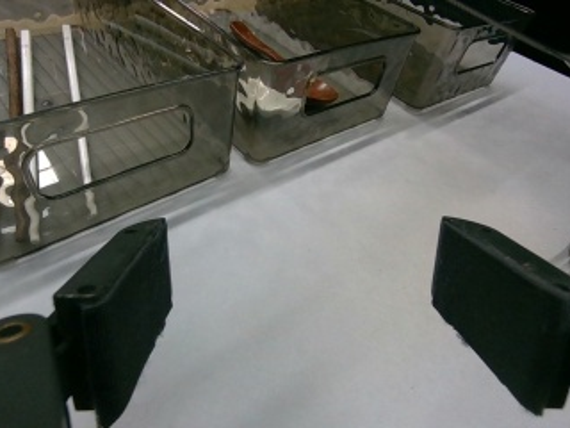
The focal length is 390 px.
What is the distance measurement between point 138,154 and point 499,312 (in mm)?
236

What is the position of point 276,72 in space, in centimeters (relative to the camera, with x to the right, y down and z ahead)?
(-0.5, -8.1, 22.1)

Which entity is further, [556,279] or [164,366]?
[164,366]

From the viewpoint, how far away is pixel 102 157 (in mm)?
248

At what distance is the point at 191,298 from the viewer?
193 mm

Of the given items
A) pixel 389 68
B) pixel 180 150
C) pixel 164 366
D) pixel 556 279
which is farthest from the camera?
pixel 389 68

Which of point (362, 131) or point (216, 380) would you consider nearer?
point (216, 380)

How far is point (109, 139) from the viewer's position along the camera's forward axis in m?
0.262

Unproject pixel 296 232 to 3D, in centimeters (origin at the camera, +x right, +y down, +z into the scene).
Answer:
(0.7, 1.1, 23.6)

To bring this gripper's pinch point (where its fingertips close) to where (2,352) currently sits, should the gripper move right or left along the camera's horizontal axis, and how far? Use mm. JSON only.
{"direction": "left", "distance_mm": 47}

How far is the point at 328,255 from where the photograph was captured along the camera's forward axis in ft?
0.750

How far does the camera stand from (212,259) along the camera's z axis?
21.2 cm

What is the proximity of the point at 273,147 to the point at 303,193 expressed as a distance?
3.9cm

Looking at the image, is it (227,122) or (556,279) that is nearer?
(556,279)

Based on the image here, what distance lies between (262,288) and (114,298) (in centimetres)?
14.3

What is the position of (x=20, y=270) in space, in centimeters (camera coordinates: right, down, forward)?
(-13.1, 2.8, 18.6)

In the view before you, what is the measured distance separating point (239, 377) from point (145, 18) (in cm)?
25.5

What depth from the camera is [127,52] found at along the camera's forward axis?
320 millimetres

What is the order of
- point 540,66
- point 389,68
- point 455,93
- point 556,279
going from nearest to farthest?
point 556,279, point 389,68, point 455,93, point 540,66

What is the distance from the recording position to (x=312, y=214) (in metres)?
0.249

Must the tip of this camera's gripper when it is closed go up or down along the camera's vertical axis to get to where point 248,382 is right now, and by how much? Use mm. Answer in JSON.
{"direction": "down", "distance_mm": 67}

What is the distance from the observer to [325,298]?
20.7cm

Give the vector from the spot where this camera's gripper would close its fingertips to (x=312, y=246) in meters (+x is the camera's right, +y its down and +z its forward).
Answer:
(0.010, 0.012, 0.118)

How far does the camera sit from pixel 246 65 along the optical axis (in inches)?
8.89

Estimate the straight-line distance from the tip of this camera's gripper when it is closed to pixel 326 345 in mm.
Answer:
95

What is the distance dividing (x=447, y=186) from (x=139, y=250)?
26.8cm

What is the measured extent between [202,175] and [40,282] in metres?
0.108
